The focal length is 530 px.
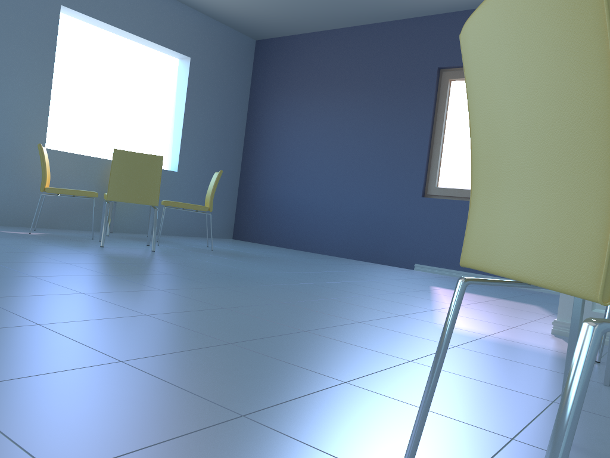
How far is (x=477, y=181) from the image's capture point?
0.80 metres

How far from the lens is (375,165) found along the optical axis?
17.9 ft

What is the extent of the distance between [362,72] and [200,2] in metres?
1.86

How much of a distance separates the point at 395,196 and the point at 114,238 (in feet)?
8.87

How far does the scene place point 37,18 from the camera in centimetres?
451

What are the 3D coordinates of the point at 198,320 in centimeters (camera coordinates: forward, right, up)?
(174, -35, -30)

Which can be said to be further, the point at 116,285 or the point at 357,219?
the point at 357,219

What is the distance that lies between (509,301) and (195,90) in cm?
411

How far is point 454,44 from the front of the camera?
198 inches

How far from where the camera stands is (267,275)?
325 centimetres

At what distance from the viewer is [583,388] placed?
1.65 feet

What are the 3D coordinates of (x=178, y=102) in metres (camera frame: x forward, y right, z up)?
(5.91, -1.42, 1.42)

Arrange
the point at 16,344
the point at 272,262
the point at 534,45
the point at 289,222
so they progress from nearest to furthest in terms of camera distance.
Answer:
the point at 534,45 → the point at 16,344 → the point at 272,262 → the point at 289,222

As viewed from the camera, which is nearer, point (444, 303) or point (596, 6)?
point (596, 6)

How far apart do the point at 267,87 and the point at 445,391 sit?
18.5 feet

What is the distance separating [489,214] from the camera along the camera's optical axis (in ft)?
2.41

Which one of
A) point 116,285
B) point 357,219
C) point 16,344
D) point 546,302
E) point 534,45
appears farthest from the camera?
point 357,219

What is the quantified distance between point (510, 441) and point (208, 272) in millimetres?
2245

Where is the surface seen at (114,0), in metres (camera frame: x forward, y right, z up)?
(5.05, -1.82, 2.18)

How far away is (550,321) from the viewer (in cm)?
272

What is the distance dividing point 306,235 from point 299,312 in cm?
384

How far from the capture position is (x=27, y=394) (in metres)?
0.96

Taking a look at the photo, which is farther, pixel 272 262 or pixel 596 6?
pixel 272 262
